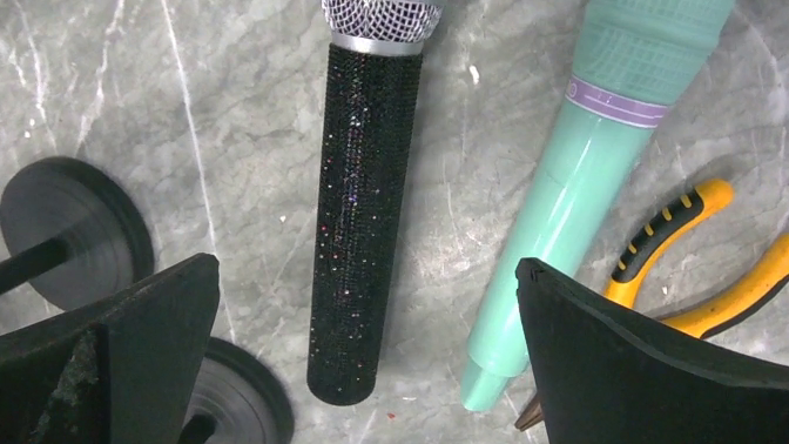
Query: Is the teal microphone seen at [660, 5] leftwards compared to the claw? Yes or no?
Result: No.
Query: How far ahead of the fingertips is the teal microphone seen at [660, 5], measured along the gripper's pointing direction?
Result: Close to 70 mm.
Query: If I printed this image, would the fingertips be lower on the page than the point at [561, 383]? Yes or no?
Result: No.
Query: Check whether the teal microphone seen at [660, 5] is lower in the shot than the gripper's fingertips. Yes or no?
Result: No.
